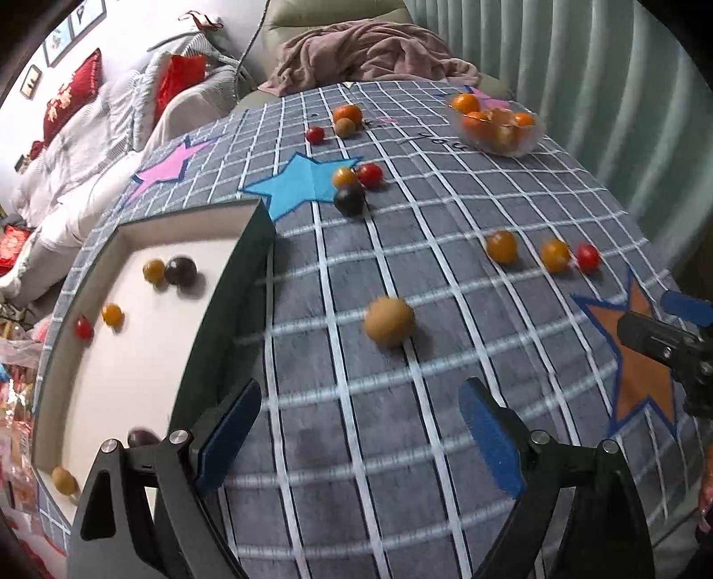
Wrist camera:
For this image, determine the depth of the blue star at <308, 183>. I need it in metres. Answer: 0.244 m or so.
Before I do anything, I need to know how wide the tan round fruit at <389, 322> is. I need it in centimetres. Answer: It's about 2.6 cm across.
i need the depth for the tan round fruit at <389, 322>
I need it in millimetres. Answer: The depth is 136 mm.
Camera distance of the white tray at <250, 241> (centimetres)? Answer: I'd estimate 17.2 cm.
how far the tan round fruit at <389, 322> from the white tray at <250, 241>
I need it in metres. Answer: The distance is about 0.108 m.
